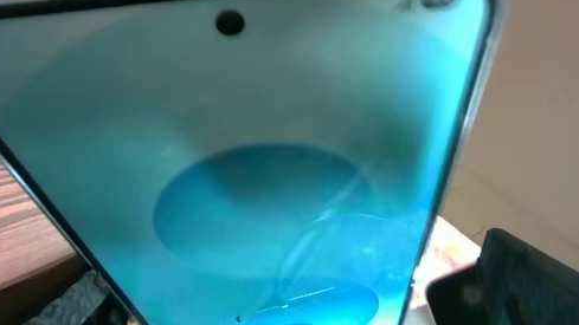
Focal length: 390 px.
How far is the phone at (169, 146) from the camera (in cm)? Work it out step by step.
Physical span ≈ 7.3 cm
Edge pixels: (2, 157), (465, 129)
Apparent span = √((465 - 2)² + (157 - 129)²) = 464 px
Depth = focal length × physical span / apparent span = 390 × 7.3 / 464 = 6.1 cm
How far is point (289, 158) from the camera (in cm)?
6.6
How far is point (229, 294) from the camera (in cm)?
8.8
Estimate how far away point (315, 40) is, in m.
0.05
